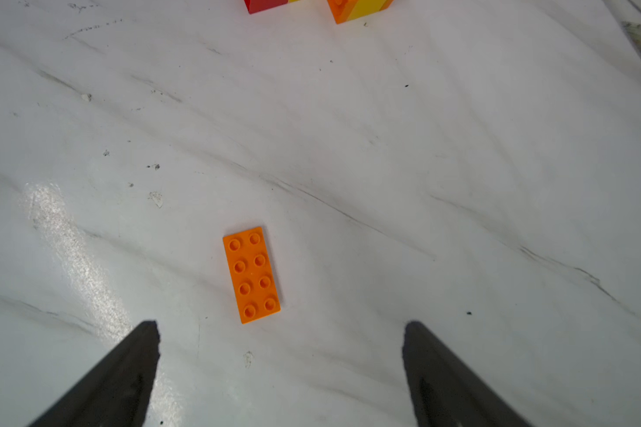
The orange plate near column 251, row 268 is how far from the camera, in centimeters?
23.2 centimetres or so.
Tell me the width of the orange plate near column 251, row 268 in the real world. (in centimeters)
3.2 centimetres or so.
